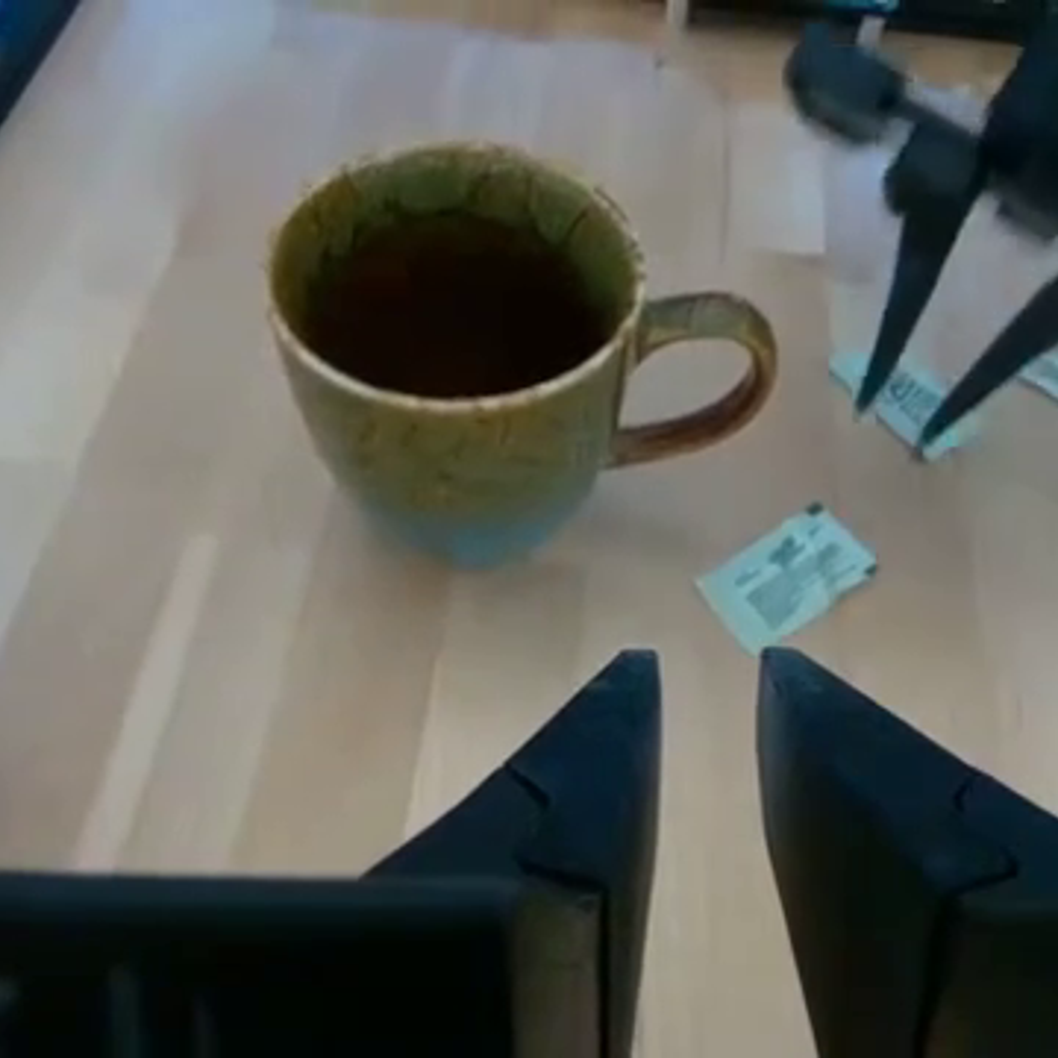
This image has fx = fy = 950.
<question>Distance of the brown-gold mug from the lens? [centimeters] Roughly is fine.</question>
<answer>34 centimeters</answer>
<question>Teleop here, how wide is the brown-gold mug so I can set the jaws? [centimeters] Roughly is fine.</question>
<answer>10 centimeters</answer>
